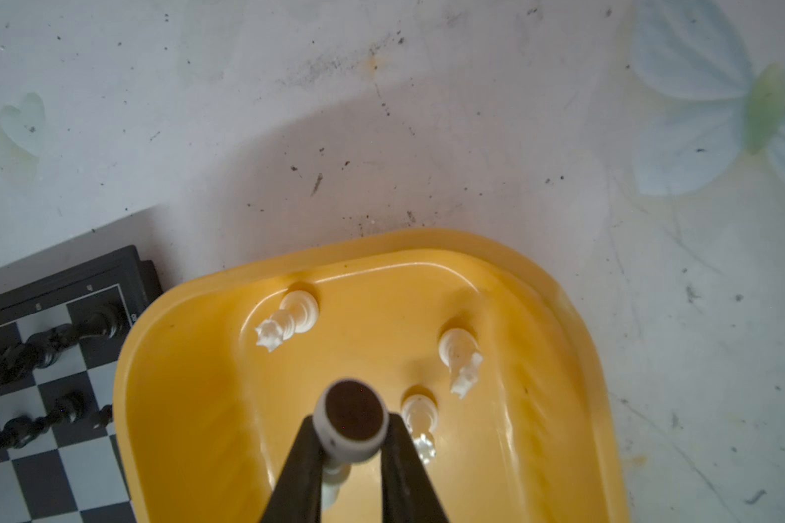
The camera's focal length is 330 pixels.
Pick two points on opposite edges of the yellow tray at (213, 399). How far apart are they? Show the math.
Physical size ≈ 15.7 cm
Edges: (116, 376), (602, 376)
Size in the image = 602 − 116 = 486 px
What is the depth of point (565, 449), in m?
0.116
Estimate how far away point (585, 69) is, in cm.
14.4
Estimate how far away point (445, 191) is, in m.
0.158
